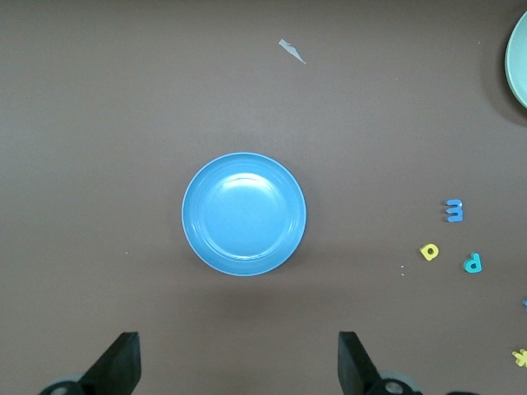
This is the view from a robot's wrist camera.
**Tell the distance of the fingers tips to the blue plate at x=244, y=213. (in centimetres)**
I'd put it at 39.2 cm.

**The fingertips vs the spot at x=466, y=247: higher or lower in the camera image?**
The fingertips are lower in the camera image.

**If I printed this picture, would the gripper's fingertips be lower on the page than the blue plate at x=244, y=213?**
Yes.

